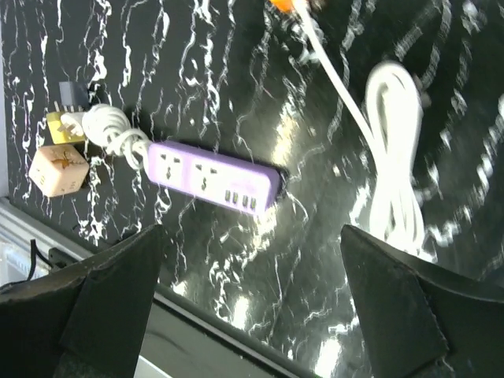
- If the small yellow plug at pixel column 58, row 124 were slid right in the camera's view with the gripper held still, would the two get closer?
- yes
- To centre the beige cube at pixel column 57, row 170 in the photo, should the beige cube at pixel column 57, row 170 be slid right or left, as seen from the camera?
- right
- Counting pixel columns from the left edge, does the small yellow plug at pixel column 58, row 124 come before the middle column?
- yes
- To push the beige cube at pixel column 57, row 170 toward the gripper, which side of it should your hand go on, right or left, as seen from the camera?
- left
